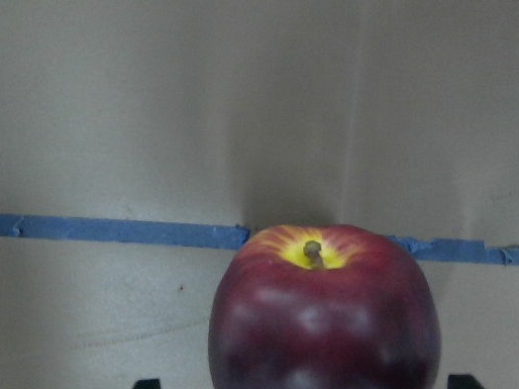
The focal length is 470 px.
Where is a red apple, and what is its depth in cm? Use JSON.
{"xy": [323, 333], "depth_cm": 13.0}
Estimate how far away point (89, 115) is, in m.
0.180
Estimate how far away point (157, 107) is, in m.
0.179
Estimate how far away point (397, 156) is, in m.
0.181
